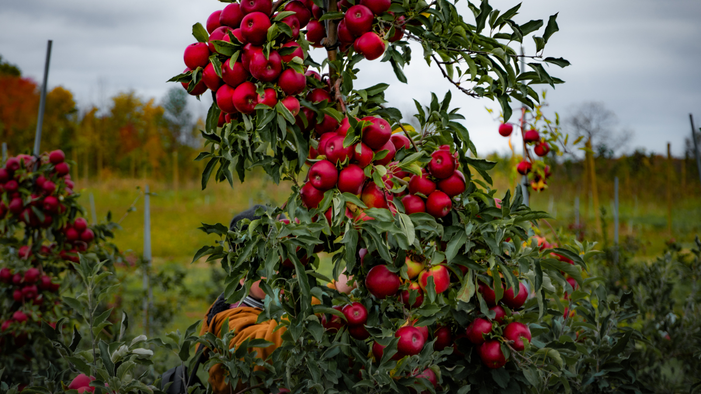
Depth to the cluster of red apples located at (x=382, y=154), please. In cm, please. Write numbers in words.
one hundred forty-three centimetres
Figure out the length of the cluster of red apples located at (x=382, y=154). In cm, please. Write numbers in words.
forty-one centimetres
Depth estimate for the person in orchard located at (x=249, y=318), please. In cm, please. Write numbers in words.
two hundred fourteen centimetres
